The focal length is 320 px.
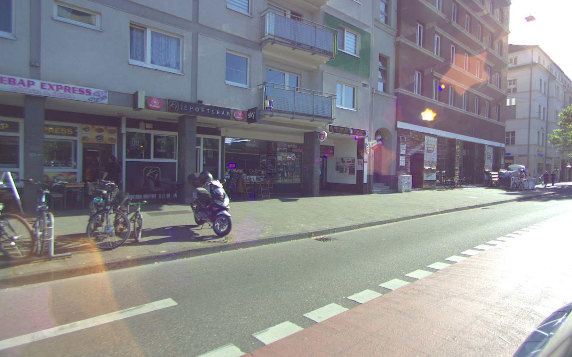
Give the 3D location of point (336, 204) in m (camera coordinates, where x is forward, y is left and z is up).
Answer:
(12.52, -1.99, -0.99)

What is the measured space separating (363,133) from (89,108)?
41.6 ft

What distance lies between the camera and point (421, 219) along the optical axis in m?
10.4

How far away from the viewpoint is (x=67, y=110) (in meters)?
11.1

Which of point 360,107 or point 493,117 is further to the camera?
point 493,117

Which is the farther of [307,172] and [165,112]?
[307,172]

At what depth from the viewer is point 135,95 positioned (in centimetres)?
1000

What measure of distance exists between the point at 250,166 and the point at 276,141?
2.06m

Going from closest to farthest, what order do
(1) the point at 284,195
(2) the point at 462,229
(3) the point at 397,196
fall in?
(2) the point at 462,229 → (1) the point at 284,195 → (3) the point at 397,196

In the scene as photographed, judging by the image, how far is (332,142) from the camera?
1965cm

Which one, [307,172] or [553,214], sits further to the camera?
[307,172]

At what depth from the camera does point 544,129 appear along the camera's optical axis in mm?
42452

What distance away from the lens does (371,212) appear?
35.8ft

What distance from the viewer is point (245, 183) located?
15.9 m

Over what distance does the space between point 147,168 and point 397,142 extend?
14427mm

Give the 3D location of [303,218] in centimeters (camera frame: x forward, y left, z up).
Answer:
(929, -52, -113)

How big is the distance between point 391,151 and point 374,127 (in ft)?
7.85

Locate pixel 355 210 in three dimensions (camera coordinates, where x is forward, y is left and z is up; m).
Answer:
(11.17, -2.45, -1.09)

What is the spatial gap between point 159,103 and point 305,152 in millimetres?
7561

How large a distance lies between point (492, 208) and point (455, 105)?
525 inches

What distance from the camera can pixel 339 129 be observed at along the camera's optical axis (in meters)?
15.9

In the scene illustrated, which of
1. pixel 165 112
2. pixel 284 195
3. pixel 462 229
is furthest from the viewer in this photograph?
pixel 284 195

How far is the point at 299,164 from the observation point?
18.1m
